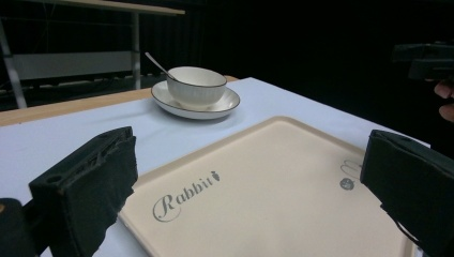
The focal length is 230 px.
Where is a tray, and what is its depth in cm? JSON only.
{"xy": [263, 195], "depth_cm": 29.0}
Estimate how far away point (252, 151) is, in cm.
37.4
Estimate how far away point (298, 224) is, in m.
0.258
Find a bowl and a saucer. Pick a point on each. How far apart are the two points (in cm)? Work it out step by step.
Bowl: at (197, 90), depth ≈ 40.4 cm
Saucer: at (187, 114), depth ≈ 40.8 cm
Gap across the image ≈ 4.4 cm
Depth gap = 40.8 - 40.4 = 0.4 cm
Distance = √(gap across the image² + depth gap²) = √(4.4² + 0.4²) = 4.4 cm
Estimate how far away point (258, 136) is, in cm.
42.0
